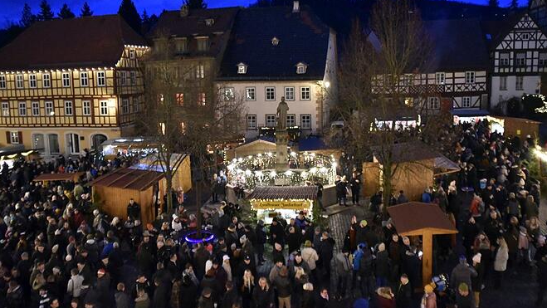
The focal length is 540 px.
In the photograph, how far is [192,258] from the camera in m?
13.5

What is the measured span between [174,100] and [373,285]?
13.7 metres

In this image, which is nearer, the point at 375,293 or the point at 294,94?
the point at 375,293

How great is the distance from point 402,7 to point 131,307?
1643 centimetres

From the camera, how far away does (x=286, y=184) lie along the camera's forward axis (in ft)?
67.8

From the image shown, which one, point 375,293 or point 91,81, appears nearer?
point 375,293

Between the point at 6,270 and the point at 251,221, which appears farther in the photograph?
the point at 251,221

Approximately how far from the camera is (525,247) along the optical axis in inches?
513

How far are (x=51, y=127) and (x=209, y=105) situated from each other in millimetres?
14229

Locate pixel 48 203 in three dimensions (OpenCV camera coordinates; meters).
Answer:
(-7.35, 1.63, 17.82)

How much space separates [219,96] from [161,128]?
42.1 ft

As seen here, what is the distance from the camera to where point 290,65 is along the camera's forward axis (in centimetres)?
3743

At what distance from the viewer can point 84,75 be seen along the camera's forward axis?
37.2 m

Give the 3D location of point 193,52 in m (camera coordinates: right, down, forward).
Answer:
(-5.82, -7.41, 39.38)

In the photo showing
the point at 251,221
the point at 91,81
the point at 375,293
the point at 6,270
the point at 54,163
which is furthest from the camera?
the point at 91,81

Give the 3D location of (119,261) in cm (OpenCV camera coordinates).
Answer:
(-382, 265, 1347)

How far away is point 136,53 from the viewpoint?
39.3 meters

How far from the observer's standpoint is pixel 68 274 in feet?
42.9

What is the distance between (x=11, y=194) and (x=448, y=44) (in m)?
34.1

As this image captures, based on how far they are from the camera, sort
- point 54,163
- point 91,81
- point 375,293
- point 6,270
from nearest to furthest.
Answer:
point 375,293 → point 6,270 → point 54,163 → point 91,81

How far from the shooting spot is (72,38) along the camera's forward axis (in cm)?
3872

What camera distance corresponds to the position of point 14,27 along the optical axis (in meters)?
64.7

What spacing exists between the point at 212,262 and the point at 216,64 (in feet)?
90.1
